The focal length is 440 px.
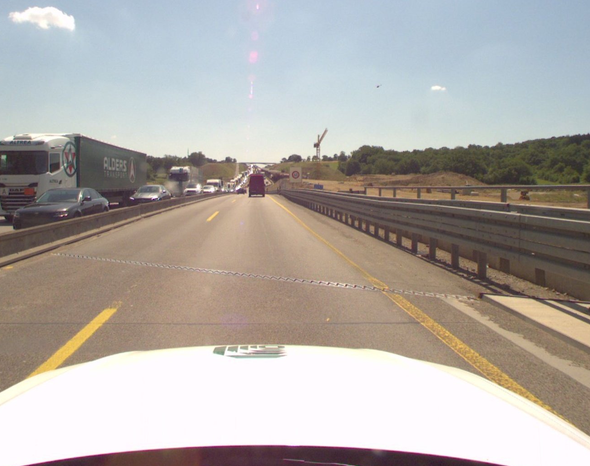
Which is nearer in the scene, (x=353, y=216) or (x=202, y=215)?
(x=353, y=216)

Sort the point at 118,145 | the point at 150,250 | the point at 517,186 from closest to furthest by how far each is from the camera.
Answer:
the point at 517,186 < the point at 150,250 < the point at 118,145

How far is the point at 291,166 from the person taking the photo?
4289 cm

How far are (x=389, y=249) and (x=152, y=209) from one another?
13183 mm

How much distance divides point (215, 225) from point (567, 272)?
11848 mm

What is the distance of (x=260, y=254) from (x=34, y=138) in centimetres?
1295

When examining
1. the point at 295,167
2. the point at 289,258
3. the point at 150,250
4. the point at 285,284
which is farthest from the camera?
the point at 295,167

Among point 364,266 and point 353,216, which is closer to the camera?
point 364,266

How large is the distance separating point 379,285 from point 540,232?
2.11m

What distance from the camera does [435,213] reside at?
8985 millimetres

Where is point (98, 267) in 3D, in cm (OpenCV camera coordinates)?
(-355, 63, 769)

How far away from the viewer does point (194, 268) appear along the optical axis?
25.7 ft

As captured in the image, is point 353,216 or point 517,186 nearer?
point 517,186

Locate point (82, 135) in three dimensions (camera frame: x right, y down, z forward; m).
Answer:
(-10.46, -4.67, 20.19)

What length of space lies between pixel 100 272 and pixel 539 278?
6.92 m

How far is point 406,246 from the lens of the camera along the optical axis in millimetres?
11229

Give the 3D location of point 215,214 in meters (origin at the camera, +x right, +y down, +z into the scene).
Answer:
(-3.94, -0.88, 21.02)

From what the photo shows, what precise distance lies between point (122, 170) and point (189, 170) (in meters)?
29.0

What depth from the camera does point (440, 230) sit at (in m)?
8.78

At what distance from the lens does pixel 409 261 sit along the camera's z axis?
350 inches

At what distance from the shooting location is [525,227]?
20.2 feet

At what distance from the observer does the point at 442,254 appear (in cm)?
1013

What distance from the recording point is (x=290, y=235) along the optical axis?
1290 cm
